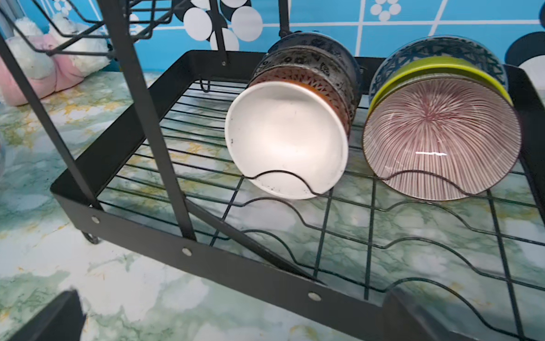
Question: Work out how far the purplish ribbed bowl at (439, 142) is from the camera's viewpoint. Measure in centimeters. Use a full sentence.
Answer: Seen from the camera, the purplish ribbed bowl at (439, 142) lies at a depth of 31.8 centimeters.

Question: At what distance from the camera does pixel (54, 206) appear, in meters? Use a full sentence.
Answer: From the viewpoint of this photo, pixel (54, 206) is 0.338 meters away.

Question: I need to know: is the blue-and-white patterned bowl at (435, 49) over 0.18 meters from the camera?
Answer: Yes

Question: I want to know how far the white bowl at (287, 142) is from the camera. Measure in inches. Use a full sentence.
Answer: In camera coordinates, the white bowl at (287, 142) has a depth of 13.3 inches.

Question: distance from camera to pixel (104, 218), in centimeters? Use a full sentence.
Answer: Pixel (104, 218) lies at roughly 24.8 centimeters from the camera.

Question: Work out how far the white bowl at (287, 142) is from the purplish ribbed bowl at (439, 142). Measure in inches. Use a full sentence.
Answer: Between the white bowl at (287, 142) and the purplish ribbed bowl at (439, 142), the distance is 5.5 inches.

